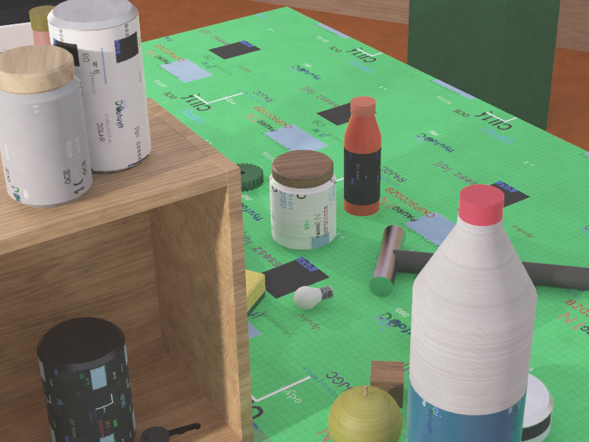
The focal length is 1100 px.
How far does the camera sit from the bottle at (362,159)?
129.9 centimeters
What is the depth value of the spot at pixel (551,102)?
342.6 centimeters
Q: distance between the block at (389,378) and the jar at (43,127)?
42.5 centimeters
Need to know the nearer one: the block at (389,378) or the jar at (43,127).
the jar
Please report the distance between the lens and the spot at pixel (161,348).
109.4 centimeters
